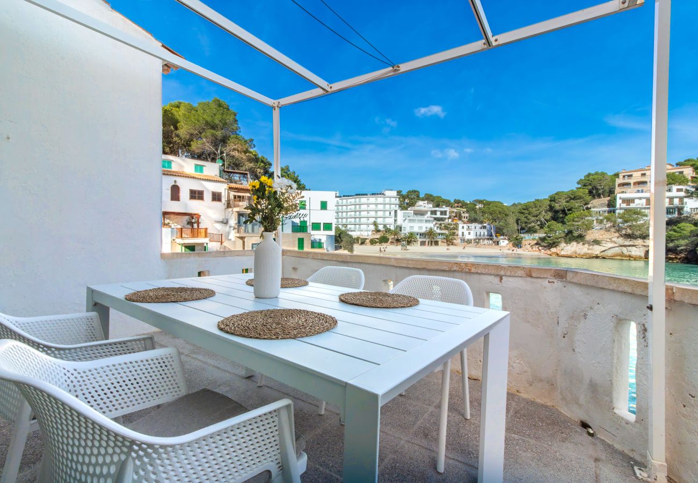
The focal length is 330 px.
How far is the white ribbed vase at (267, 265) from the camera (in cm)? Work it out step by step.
Edge pixels: (267, 232), (267, 298)
Real span ≈ 34.6 cm
Apparent span = 298 − 232 = 66 px
Depth = focal length × real span / apparent span = 330 × 34.6 / 66 = 173.0 cm
